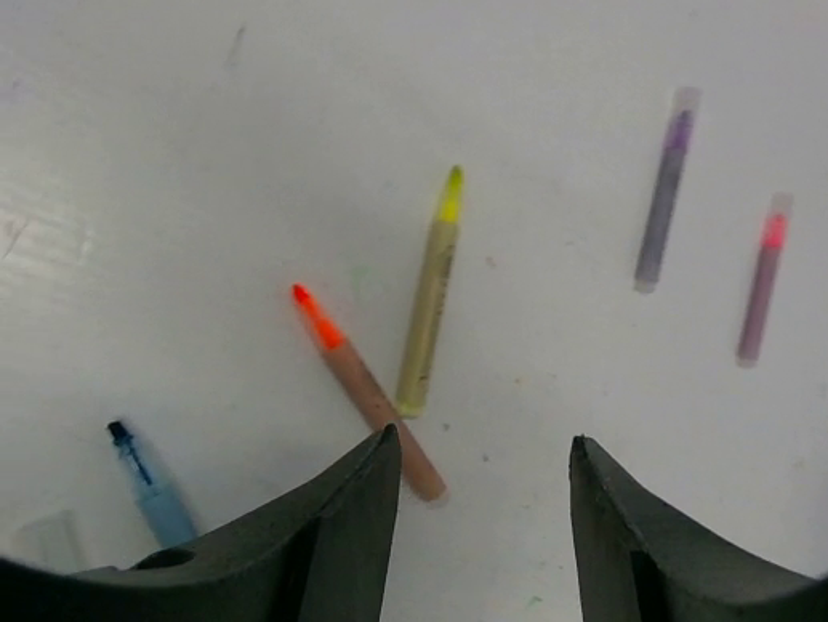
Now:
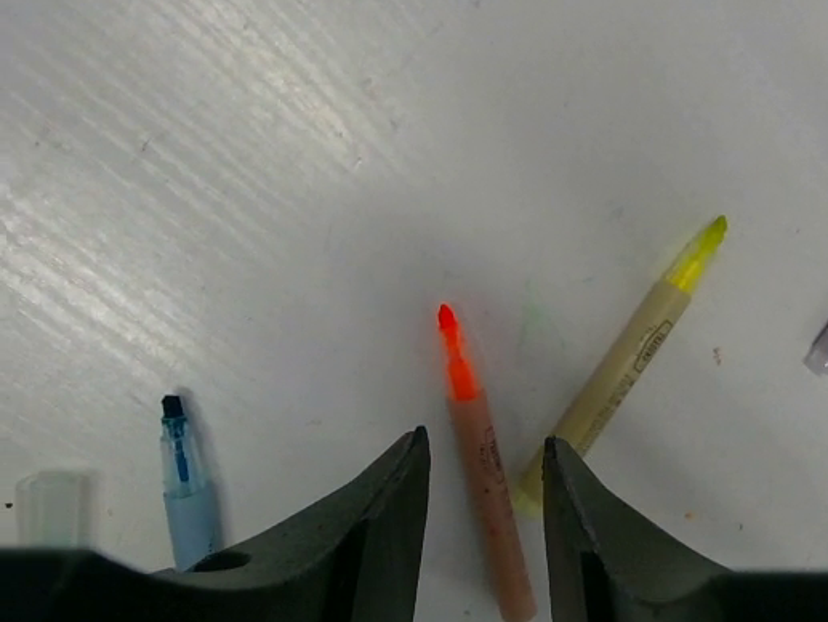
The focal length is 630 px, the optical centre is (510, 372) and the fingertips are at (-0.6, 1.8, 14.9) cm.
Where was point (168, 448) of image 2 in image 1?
[127, 463]
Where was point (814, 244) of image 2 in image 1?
[521, 167]
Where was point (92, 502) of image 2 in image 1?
[78, 534]
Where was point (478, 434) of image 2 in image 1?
[354, 369]
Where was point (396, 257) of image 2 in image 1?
[245, 262]
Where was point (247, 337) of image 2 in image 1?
[152, 360]
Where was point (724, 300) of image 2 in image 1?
[480, 221]
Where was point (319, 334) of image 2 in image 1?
[209, 338]
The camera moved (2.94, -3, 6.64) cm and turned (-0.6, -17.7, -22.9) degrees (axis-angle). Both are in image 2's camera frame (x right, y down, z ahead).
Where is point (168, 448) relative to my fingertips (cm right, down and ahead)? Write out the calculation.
In image 1: (127, 463)
Lens distortion: small
Corrected for the turn = (127, 463) rotated by (0.6, 17.7, 22.9) degrees = (351, 344)
Parallax in x = 351 − 168 = 183 px
Pixels from centre = 351 − 510 = -159 px
Depth = (focal length × move right − pixels from centre × move ahead) ÷ parallax = (630 × 2.94 − (-159) × 6.64) ÷ 183 = (1852.2 − (-1055.76)) ÷ 183 = 2907.96 ÷ 183 = 15.9 cm
Right of the camera = (x − centre x) × depth ÷ focal length = (168 − 510) × 15.9 ÷ 630 = -8.6 cm
Down from the camera = (y − centre y) × depth ÷ focal length = (448 − 372) × 15.9 ÷ 630 = 1.9 cm
From the fingertips = (right, down, depth) − fingertips = (-8.6, 1.9, 15.9) − (-0.6, 1.8, 14.9) = (-8.0, 0.1, 1.0) cm
Between the fingers? no
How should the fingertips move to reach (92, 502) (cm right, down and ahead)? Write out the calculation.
In image 1: (78, 534)
Lens distortion: small
Corrected for the turn = (78, 534) rotated by (0.6, 17.7, 22.9) degrees = (295, 385)
Parallax in x = 295 − 92 = 203 px
Pixels from centre = 295 − 510 = -215 px
Depth = (focal length × move right − pixels from centre × move ahead) ÷ parallax = (630 × 2.94 − (-215) × 6.64) ÷ 203 = (1852.2 − (-1427.6)) ÷ 203 = 3279.8 ÷ 203 = 16.2 cm
Right of the camera ≈ -10.9 cm
Down from the camera ≈ 3.4 cm
From the fingertips = (right, down, depth) − fingertips = (-10.9, 3.4, 16.2) − (-0.6, 1.8, 14.9) = (-10.3, 1.6, 1.3) cm
Between the fingers? no
